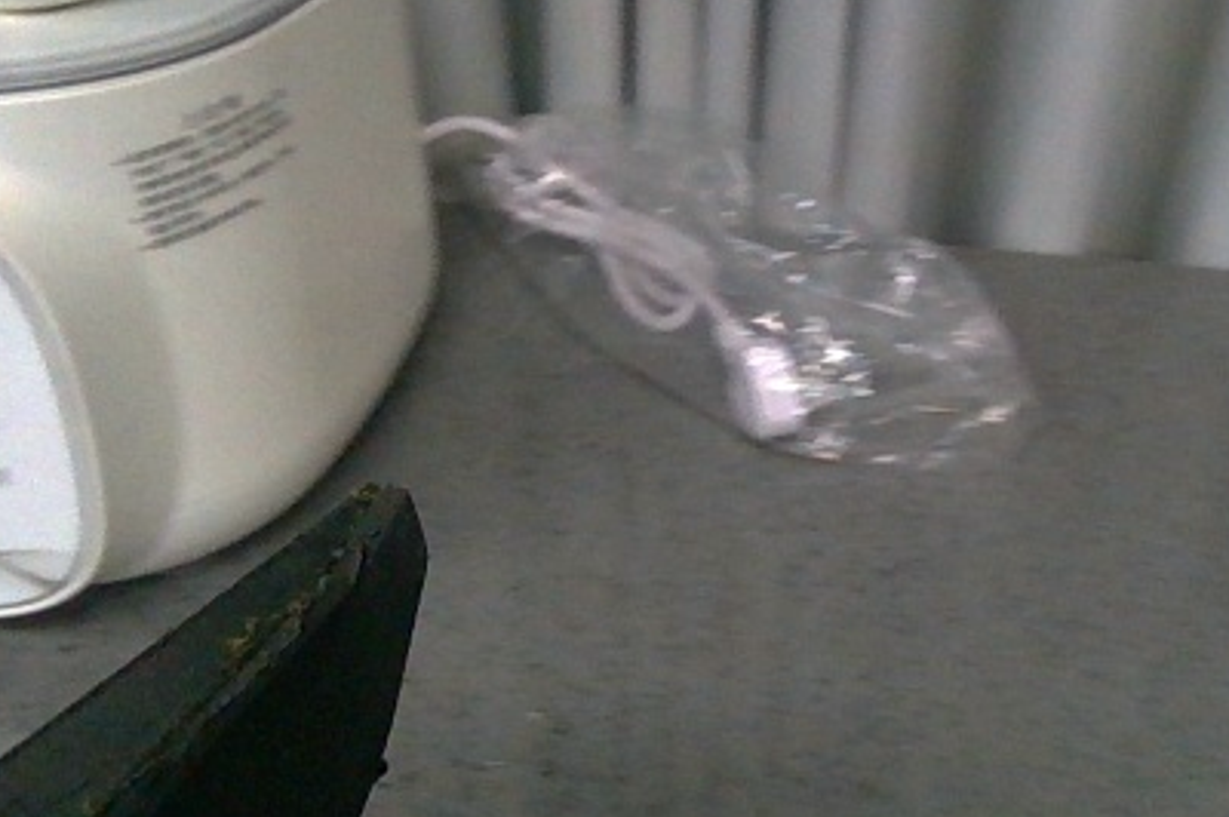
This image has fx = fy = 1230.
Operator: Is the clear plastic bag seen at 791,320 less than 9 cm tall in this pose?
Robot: yes
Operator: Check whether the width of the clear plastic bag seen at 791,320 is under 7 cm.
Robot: no
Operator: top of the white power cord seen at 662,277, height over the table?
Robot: 3.7 cm
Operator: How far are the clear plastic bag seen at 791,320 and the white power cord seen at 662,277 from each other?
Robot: 7.4 cm
